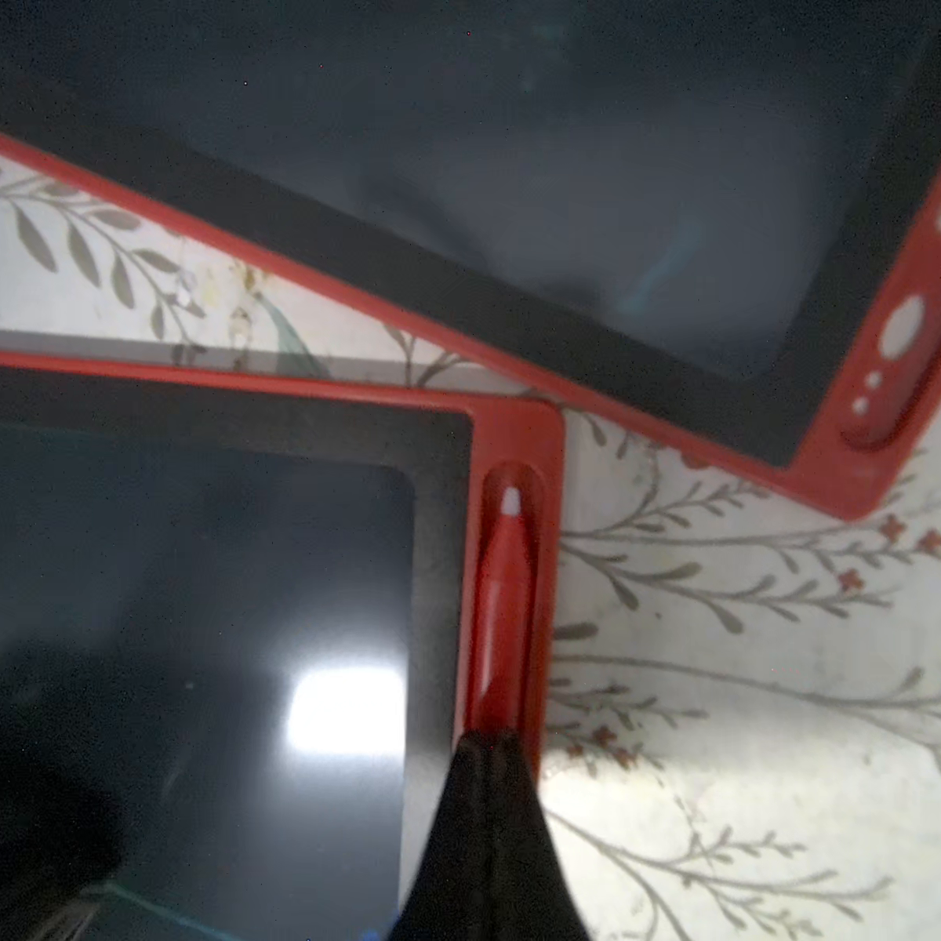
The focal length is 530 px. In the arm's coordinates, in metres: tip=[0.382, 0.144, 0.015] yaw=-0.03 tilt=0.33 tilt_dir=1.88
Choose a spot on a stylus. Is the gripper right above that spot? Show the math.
Stylus: at (503, 601)
Spot straight below the gripper: (500, 748)
Offset right in the picture ≈ 0.000 m
Offset up in the picture ≈ 0.029 m
Picture right, in the arm's axes = (cos(yaw), sin(yaw)) = (cos(-0.03), sin(-0.03)) = (1.000, -0.030)
Picture up, in the arm's axes = (-sin(yaw), cos(yaw)) = (0.030, 1.000)
Move = offset right · picture right + offset up · picture up = 0.000 · (1.000, -0.030) + 0.029 · (0.030, 1.000) = (0.001, 0.029) m
Target = tip + move = (0.382, 0.144) + (0.001, 0.029) = (0.383, 0.173) m
Distance to move = √(0.001² + 0.029²) = 0.029 m
Lined up (within 0.02 m)? 0.029 ≥ 0.02, so no
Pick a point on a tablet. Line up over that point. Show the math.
Tablet: at (90, 571)
Spot straight below the gripper: (500, 748)
Offset right in the picture ≈ -0.077 m
Offset up in the picture ≈ 0.031 m
Picture right, in the arm's axes = (cos(yaw), sin(yaw)) = (cos(-0.03), sin(-0.03)) = (1.000, -0.030)
Picture up, in the arm's axes = (-sin(yaw), cos(yaw)) = (0.030, 1.000)
Move = offset right · picture right + offset up · picture up = -0.077 · (1.000, -0.030) + 0.031 · (0.030, 1.000) = (-0.076, 0.033) m
Target = tip + move = (0.382, 0.144) + (-0.076, 0.033) = (0.306, 0.177) m
Distance to move = √((-0.076)² + 0.033²) = 0.083 m
Lined up before the move (within 0.02 m)? 0.083 ≥ 0.02, so no
